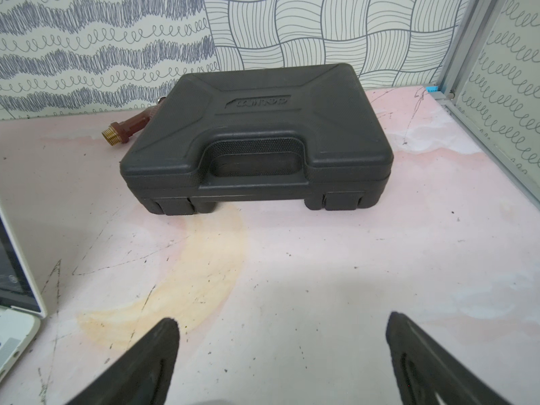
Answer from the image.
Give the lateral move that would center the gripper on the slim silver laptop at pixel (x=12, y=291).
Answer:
left: 19.7 cm
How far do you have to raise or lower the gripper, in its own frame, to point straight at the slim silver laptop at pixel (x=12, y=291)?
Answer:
down: 4.4 cm
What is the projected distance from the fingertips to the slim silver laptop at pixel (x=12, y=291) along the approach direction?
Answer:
5.5 cm
